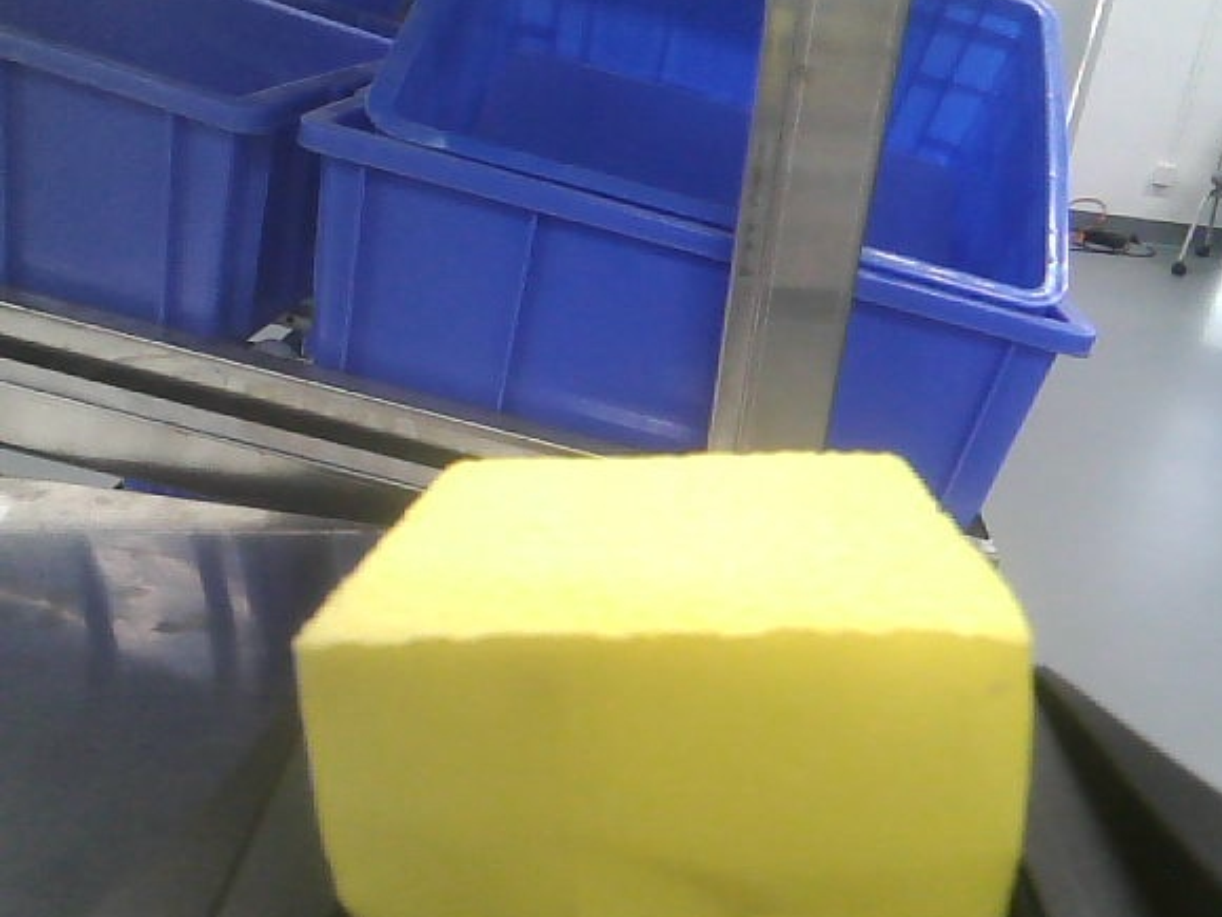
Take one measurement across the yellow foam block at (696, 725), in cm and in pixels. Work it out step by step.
Real size ≈ 5.4 cm
Endpoints: (304, 725), (1031, 725)
Size in pixels = 1031 - 304 = 727 px
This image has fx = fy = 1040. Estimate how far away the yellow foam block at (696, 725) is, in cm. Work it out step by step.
Depth = focal length × real size / size in pixels = 1040 × 5.4 / 727 = 7.7 cm
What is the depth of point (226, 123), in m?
0.567
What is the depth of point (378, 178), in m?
0.587
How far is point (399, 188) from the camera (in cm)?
59.0
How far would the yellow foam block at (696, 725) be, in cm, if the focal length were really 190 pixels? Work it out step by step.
Depth = focal length × real size / size in pixels = 190 × 5.4 / 727 = 1.4 cm
